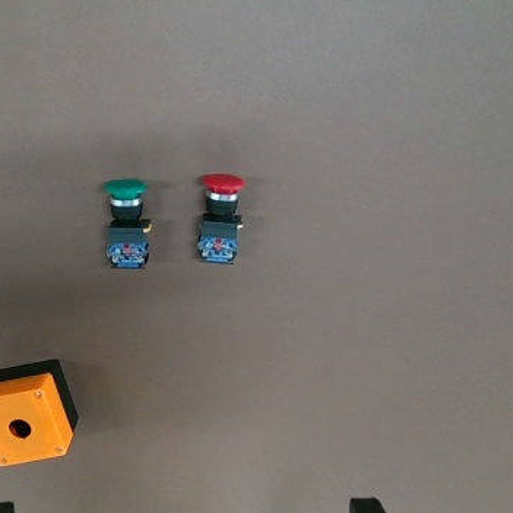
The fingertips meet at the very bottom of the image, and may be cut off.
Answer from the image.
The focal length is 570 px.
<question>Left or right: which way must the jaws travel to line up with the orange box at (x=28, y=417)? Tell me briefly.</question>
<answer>Pretty sure it's left.</answer>
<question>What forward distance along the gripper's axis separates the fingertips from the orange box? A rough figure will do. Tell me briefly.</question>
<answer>Approximately 378 mm.</answer>
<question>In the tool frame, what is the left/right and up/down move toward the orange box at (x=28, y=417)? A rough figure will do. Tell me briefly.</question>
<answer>Shift 173 mm left and 95 mm down.</answer>
